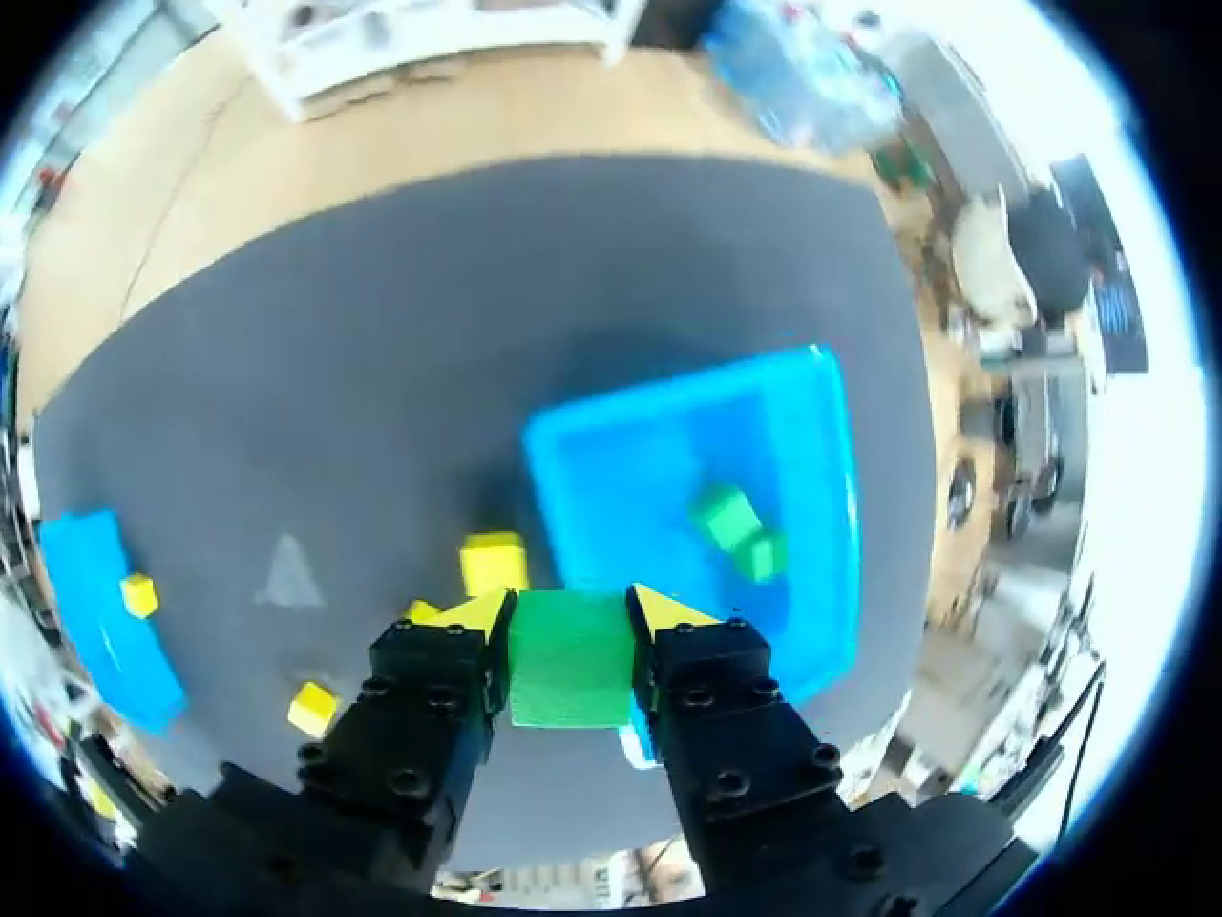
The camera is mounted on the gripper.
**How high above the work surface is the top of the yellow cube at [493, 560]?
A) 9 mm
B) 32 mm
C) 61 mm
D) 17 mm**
B)

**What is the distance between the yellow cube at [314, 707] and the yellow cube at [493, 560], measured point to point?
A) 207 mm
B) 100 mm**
A)

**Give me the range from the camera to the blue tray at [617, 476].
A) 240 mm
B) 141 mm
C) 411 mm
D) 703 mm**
A)

